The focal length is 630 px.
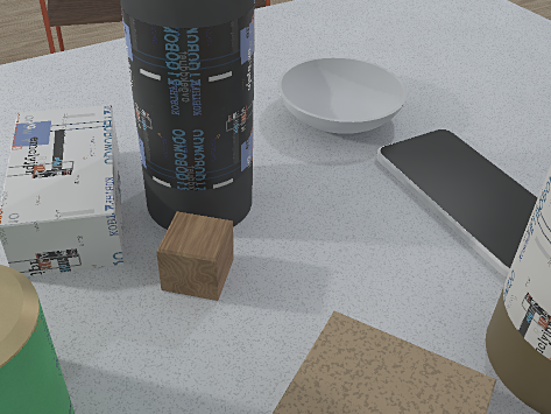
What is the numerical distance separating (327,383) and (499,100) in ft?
1.233

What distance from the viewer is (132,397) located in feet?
1.088

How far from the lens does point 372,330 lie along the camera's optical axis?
32.5 centimetres

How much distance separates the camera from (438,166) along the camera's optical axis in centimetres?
48.2

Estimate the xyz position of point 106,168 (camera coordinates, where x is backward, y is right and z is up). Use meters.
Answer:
(-0.407, -0.110, 0.025)

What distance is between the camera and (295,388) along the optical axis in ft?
0.977

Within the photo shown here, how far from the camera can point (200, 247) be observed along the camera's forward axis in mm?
366

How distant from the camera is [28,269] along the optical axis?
389 mm

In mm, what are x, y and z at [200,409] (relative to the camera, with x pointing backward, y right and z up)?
(-327, -39, -105)

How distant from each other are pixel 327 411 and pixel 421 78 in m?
0.399

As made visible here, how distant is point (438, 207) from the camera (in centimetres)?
44.6

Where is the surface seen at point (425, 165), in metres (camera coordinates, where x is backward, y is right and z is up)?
(-0.483, 0.116, 0.032)

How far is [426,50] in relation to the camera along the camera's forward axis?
25.53 inches

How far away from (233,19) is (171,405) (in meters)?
0.207

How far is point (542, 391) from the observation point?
1.061 feet

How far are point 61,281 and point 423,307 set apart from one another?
225mm
